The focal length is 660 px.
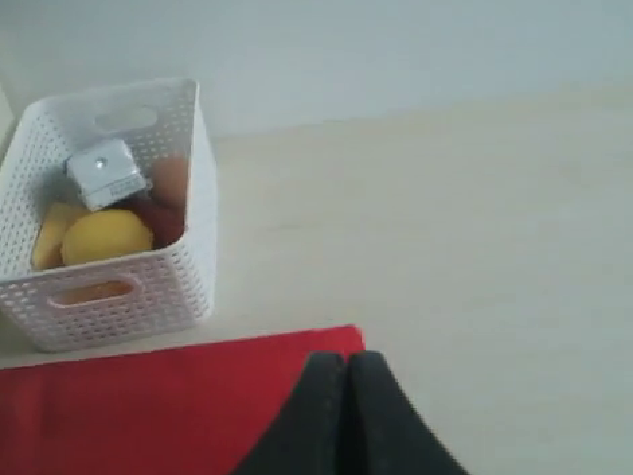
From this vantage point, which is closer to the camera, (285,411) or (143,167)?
(285,411)

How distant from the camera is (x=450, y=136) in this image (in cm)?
60.2

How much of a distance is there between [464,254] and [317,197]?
5.53 inches

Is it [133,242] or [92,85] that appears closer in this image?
[133,242]

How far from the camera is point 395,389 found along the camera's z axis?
0.330ft

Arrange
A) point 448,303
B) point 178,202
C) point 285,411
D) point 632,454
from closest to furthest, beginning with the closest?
point 285,411
point 632,454
point 448,303
point 178,202

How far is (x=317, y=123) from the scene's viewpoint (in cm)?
63.8

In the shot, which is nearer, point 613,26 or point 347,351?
point 347,351

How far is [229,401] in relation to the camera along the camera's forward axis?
0.418 meters

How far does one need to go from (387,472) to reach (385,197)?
1.579 ft

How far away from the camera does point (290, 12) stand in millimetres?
555

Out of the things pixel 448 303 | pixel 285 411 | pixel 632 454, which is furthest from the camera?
pixel 448 303

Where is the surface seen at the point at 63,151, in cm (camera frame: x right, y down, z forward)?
(-22.4, -7.7, 59.9)

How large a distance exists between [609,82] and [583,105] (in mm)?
36

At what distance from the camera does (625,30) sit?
1.882 ft

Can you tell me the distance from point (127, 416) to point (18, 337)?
0.132 meters

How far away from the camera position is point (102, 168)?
1.654ft

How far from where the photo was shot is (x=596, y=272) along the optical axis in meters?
0.461

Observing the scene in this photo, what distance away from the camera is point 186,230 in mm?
430

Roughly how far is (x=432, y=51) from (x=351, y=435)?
0.533 m

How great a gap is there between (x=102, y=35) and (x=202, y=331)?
273 mm

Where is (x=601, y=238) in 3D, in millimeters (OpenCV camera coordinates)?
(210, 1, 483)

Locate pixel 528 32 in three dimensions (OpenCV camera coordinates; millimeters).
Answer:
(187, -180, 574)
